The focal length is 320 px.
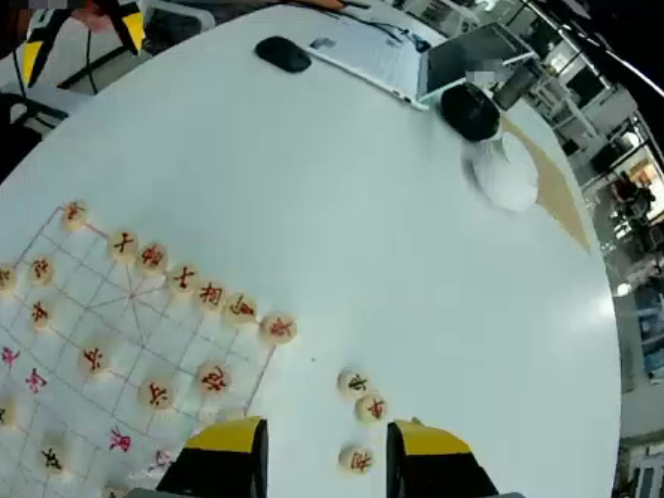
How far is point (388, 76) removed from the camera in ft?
1.805

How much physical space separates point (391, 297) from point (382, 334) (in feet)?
0.139

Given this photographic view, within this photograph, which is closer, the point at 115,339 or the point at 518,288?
the point at 115,339

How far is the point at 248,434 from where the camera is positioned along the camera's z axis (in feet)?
0.268

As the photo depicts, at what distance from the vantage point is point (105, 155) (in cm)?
25.9

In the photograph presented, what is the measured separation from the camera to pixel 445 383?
0.290 meters

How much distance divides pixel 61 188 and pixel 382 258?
1.139 feet

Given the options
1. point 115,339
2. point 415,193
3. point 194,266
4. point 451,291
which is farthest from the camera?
point 415,193

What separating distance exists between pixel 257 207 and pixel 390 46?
0.635m

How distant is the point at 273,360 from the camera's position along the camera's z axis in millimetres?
238

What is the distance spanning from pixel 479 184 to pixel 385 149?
0.654ft

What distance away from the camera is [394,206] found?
38.1 cm

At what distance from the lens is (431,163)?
47.0 cm

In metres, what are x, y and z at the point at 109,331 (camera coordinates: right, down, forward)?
(-0.172, 0.061, 0.194)

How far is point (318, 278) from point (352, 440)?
150 millimetres

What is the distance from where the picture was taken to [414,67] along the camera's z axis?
2.104 ft

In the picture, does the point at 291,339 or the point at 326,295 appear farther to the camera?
the point at 326,295

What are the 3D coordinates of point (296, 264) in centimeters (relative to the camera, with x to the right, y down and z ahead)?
(-3.3, 1.4, 28.8)

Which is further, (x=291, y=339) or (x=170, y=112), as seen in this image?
(x=170, y=112)

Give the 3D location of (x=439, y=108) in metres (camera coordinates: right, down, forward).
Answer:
(0.229, -0.306, 0.602)

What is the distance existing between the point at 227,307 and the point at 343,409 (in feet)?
0.419

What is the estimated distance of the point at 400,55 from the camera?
2.151 feet

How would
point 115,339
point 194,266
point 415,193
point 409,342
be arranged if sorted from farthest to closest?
1. point 415,193
2. point 409,342
3. point 194,266
4. point 115,339
